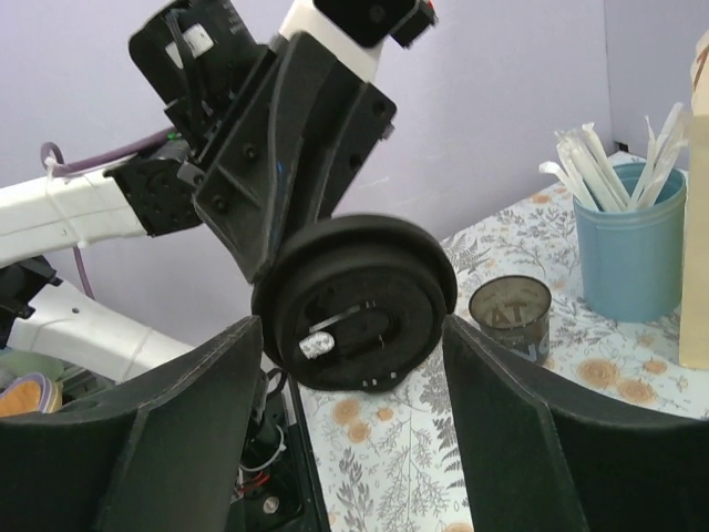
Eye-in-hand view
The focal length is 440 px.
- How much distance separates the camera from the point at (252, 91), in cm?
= 22
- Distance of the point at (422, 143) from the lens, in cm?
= 74
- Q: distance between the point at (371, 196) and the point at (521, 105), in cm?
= 31
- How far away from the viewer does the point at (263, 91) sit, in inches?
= 8
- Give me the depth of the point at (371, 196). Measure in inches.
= 30
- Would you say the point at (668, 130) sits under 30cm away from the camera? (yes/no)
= No
